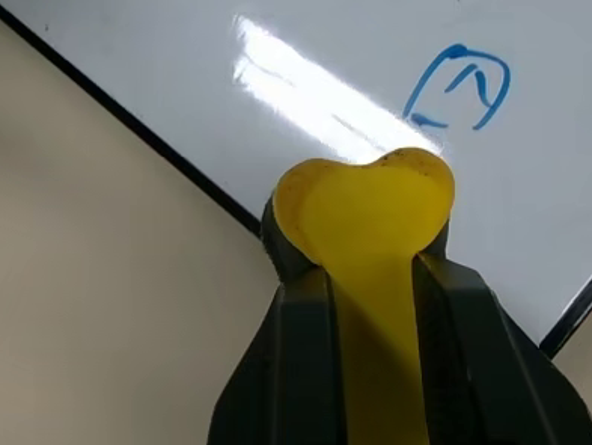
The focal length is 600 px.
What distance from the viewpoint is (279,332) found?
73 mm

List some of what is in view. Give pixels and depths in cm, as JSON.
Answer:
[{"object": "yellow oblong eraser", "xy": [366, 258], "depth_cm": 10.0}]

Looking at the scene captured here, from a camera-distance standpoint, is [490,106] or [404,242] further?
[490,106]

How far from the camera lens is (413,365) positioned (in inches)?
3.67

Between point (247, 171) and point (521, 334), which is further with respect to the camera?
point (247, 171)

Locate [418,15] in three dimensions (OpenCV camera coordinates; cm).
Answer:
(4.0, -6.7, 19.2)

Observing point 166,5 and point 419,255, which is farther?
point 166,5

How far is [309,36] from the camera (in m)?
0.202

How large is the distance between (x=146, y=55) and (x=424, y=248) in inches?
6.01

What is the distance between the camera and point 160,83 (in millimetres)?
214

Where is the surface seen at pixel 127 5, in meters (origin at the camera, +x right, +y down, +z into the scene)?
(-0.062, -0.080, 0.222)

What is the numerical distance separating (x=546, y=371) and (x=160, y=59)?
18.4cm

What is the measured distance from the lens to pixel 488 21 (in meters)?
0.185

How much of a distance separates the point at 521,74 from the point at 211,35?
0.106 meters

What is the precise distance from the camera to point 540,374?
6.6 centimetres

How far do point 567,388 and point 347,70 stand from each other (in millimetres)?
149

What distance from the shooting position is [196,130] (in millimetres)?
208

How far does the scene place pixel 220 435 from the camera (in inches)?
2.56
